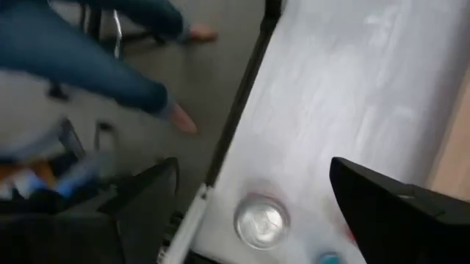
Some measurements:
the silver can grip opening: 88 mm
the silver can z-depth: 379 mm
